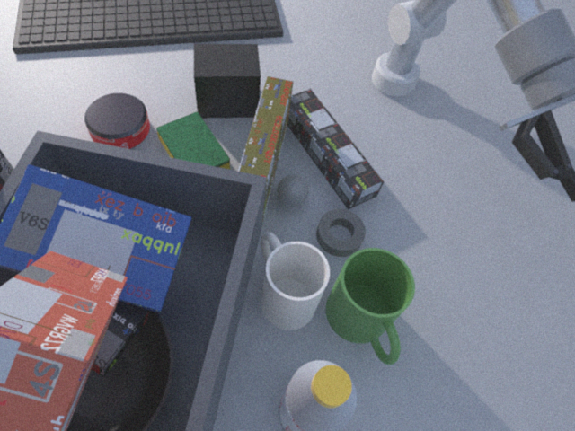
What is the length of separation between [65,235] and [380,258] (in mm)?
320

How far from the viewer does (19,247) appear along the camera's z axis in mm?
407

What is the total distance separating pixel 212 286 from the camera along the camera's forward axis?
555 millimetres

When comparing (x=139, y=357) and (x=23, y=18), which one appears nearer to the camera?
(x=139, y=357)

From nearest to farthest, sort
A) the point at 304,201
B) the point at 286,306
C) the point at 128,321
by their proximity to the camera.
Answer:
the point at 128,321, the point at 286,306, the point at 304,201

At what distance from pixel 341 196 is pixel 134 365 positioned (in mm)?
333

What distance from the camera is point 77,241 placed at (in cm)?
42.3

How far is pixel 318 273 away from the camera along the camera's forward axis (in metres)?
0.51

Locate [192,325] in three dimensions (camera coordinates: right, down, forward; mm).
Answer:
(-109, 127, 529)

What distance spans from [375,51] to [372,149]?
215 mm

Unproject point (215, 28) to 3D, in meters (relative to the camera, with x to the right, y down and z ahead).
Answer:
(-0.121, -0.312, 0.769)

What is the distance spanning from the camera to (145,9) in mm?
777

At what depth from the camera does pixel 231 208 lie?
545 mm

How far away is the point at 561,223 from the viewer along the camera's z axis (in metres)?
0.65

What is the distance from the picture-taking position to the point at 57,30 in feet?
2.40

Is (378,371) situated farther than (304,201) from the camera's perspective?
No

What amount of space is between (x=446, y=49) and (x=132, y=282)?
2.208ft
